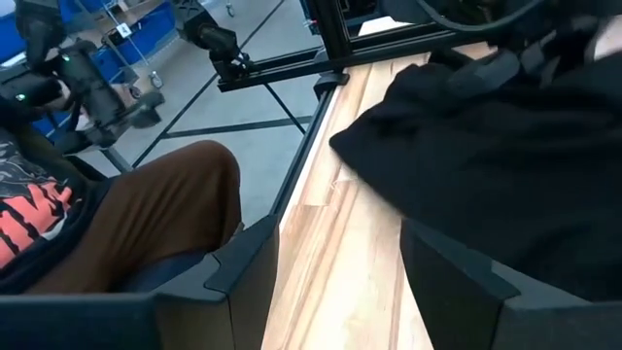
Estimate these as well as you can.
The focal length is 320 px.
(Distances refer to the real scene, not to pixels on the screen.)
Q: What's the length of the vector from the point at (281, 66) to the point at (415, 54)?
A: 25.8 centimetres
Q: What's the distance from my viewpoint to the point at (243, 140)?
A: 200.5 centimetres
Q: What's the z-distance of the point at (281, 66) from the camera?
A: 62.5 centimetres
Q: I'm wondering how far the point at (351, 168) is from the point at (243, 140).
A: 171.7 centimetres
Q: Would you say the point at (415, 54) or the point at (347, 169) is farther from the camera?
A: the point at (415, 54)
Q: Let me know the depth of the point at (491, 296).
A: 6.2 centimetres
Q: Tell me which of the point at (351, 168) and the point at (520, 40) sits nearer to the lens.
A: the point at (520, 40)
